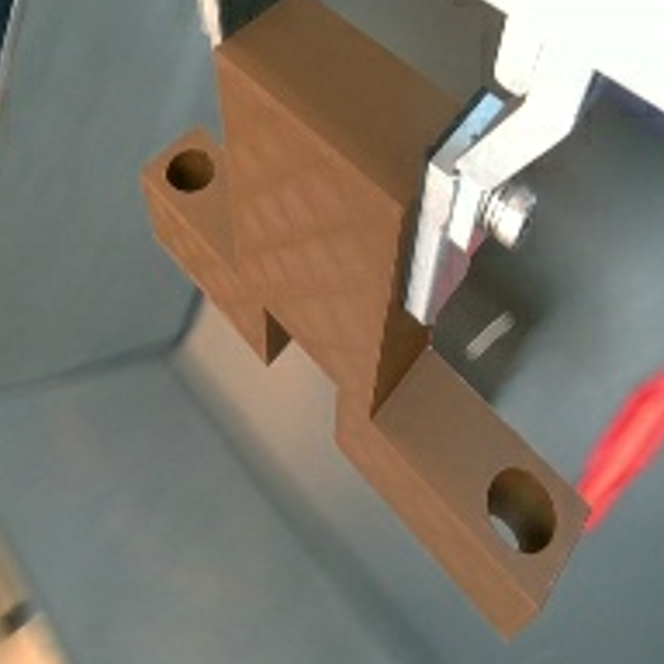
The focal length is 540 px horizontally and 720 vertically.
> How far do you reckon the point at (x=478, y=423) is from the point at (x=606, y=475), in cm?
Roughly 23.9 cm.
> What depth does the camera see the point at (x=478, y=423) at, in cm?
Roughly 16.9 cm.
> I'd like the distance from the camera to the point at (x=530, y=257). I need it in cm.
Roughly 39.3 cm.
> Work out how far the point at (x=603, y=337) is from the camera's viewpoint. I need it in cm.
Roughly 37.5 cm.
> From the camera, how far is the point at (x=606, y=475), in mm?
Roughly 361 mm.
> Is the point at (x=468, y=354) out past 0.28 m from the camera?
Yep.
